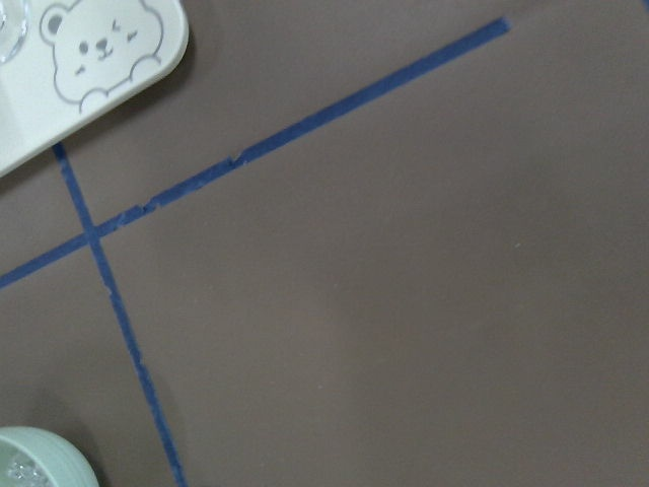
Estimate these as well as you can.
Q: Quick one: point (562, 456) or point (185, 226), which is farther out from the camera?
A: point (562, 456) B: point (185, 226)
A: B
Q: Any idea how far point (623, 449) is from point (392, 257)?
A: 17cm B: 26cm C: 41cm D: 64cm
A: A
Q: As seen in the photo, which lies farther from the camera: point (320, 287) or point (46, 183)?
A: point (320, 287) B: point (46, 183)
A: B
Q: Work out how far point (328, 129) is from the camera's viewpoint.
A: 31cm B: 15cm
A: A
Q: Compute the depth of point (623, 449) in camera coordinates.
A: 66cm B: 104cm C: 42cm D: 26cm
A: D
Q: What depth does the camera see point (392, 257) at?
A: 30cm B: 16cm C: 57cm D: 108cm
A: A
